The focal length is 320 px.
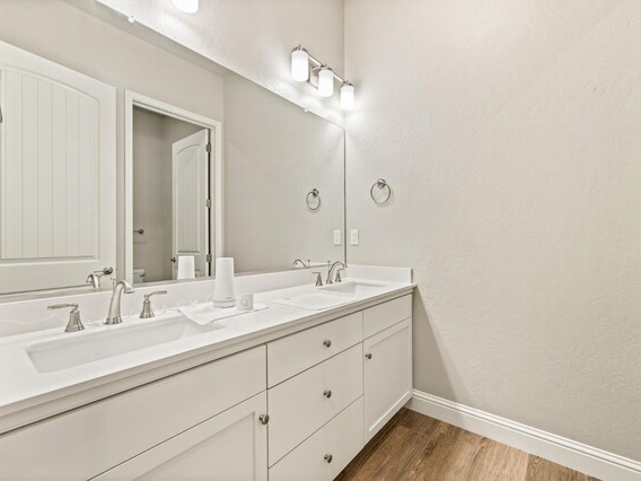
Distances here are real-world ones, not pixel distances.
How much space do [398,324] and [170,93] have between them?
5.19ft

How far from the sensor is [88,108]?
110 centimetres

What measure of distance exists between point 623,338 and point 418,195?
1158 mm

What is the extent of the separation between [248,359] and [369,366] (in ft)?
2.51

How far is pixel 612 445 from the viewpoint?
138 centimetres

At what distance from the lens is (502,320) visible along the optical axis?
166 centimetres

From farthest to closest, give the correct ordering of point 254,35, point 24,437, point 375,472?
point 254,35 > point 375,472 > point 24,437

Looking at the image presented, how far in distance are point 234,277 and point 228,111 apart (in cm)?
79

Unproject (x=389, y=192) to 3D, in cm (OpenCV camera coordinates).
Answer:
(45, -31, 207)

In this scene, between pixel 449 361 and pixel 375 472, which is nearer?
pixel 375 472

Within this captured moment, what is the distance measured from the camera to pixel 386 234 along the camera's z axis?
2.09m

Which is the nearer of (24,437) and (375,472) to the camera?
(24,437)

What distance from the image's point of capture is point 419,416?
6.25 feet

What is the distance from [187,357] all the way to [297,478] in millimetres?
667

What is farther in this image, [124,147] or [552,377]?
[552,377]

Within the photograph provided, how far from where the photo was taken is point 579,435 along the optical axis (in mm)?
1453

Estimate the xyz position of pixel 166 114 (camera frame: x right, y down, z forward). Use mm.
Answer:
(-618, -507, 1310)

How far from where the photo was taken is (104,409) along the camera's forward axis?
2.20 ft

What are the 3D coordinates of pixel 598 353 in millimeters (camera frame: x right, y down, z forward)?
(1248, 508, 1408)

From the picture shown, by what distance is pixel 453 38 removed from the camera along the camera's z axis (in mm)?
1822

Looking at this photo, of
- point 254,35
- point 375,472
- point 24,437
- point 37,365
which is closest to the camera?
point 24,437

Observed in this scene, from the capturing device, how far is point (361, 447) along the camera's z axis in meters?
1.46

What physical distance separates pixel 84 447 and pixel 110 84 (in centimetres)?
113
